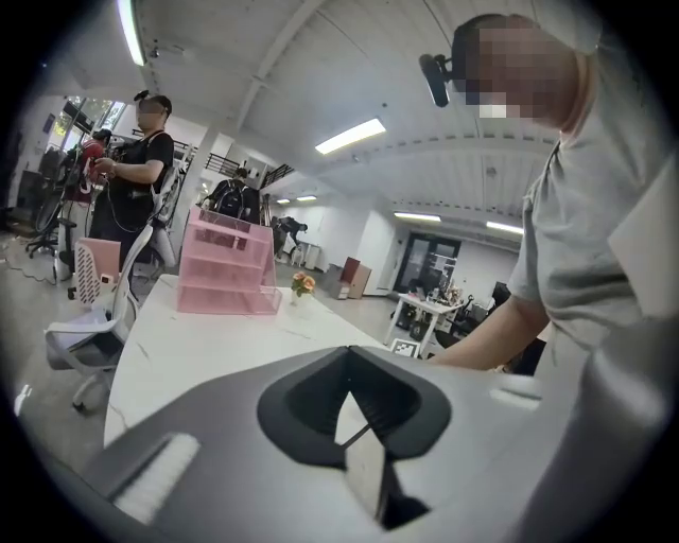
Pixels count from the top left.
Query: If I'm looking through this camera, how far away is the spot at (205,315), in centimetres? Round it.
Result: Its depth is about 38 cm.
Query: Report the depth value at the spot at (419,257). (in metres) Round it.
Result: Depth: 4.97 m.
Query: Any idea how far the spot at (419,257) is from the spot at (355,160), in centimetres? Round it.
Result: Around 382 cm.
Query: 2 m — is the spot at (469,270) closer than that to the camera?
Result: no
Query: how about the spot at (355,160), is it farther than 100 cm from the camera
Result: yes
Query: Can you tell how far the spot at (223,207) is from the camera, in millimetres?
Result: I'd say 1603 mm.
